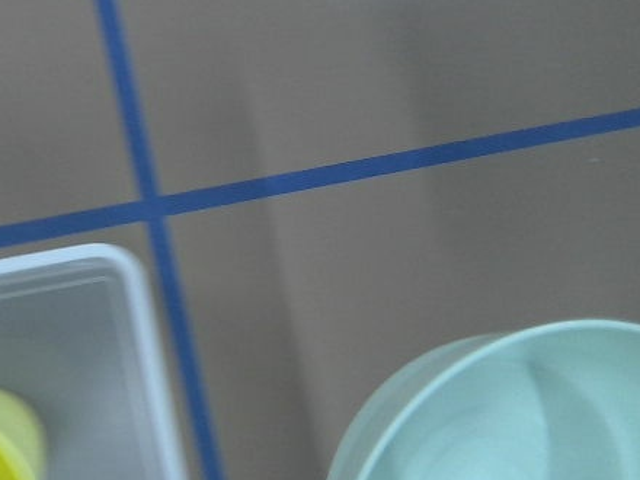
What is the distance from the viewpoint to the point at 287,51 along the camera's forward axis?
33.8 cm

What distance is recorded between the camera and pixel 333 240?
346 mm

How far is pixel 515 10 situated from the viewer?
1.206 feet

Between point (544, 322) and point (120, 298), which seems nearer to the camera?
point (120, 298)

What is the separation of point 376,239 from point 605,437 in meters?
0.161

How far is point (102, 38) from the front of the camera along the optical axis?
317 millimetres

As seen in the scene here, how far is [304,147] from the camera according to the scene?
1.120ft

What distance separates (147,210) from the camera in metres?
0.323

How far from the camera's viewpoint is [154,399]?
325mm

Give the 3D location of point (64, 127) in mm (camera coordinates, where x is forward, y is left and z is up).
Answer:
(314, 121, 54)

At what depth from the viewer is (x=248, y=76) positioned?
33.4 cm

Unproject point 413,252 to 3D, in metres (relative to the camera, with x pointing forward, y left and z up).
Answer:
(0.356, -0.049, -0.006)

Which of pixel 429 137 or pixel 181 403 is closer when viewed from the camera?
pixel 181 403

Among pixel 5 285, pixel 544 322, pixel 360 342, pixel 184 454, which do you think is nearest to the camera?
pixel 5 285

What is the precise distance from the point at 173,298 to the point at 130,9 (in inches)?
5.59

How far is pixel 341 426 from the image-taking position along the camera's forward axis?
0.349 meters

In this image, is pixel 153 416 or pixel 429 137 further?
pixel 429 137

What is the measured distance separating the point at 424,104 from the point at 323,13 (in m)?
0.070

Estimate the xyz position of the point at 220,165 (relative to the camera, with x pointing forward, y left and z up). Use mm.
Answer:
(332, 49, 37)

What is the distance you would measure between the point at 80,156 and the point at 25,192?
1.20 inches

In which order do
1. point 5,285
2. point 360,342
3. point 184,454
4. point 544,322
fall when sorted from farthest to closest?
point 544,322 > point 360,342 > point 184,454 > point 5,285

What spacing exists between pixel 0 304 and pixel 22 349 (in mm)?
23

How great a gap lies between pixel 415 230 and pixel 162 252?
130 millimetres
